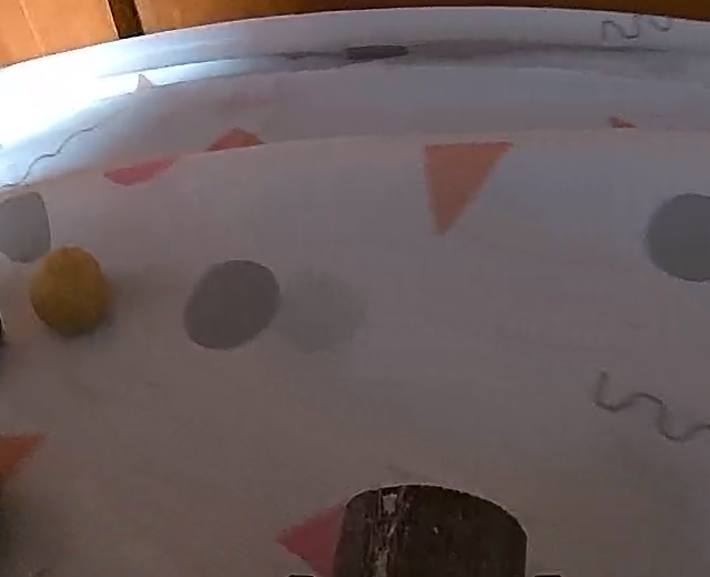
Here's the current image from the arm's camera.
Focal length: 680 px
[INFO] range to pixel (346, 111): 27.9 cm.
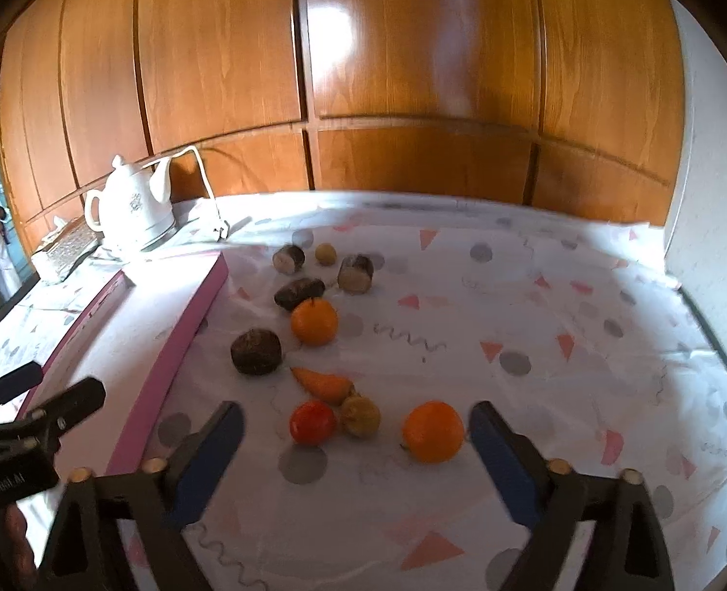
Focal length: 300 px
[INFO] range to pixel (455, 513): 13.3 cm.
